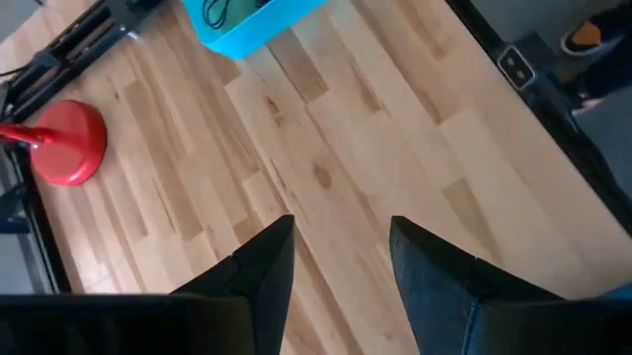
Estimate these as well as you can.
### How far is the blue bin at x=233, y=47 from where the fingertips are? (Unit: cm) Leave out the unit.
42.7

